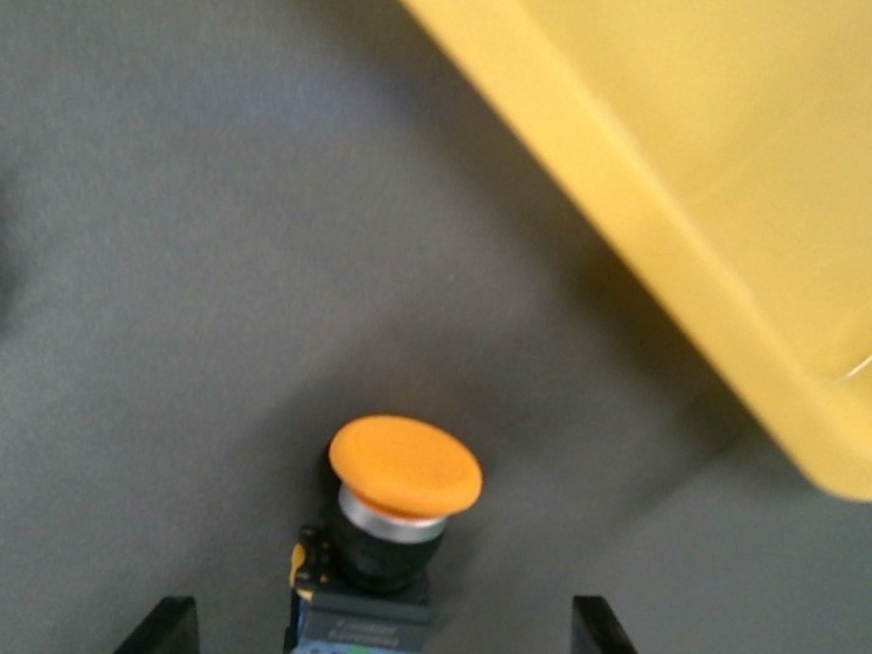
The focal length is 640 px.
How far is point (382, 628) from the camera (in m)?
0.167
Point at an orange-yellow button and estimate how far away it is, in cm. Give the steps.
Location: (400, 464)
Endpoints: (329, 450), (480, 484)
Apparent size = sqrt((480 - 329)^2 + (484 - 450)^2) = 155 px
Real size ≈ 3.9 cm
Distance from the camera = focal length * real size / apparent size = 640 * 3.9 / 155 = 16.1 cm
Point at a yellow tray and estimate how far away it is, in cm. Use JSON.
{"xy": [745, 142], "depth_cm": 16.0}
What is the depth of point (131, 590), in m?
0.185
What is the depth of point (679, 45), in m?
0.149
